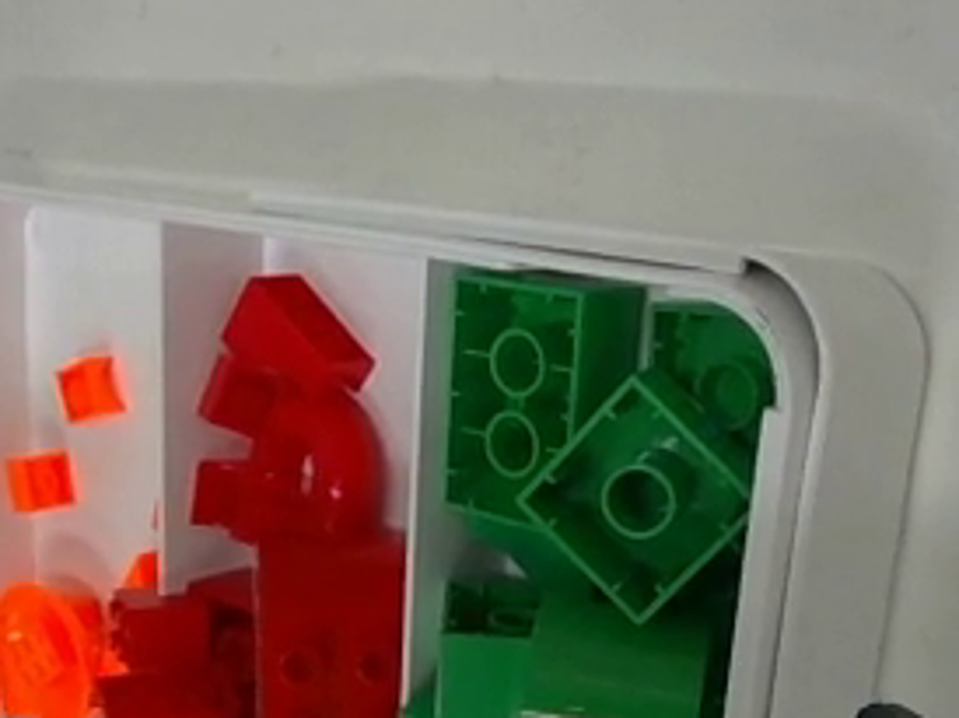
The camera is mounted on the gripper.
### Planning a pinch grasp on the green brick @ column 642, row 499: how wide is it?
a. 0.070m b. 0.034m
b

### Checking: how far is the green brick @ column 642, row 499 from my camera right now?
a. 1.128m b. 0.527m c. 0.246m
c

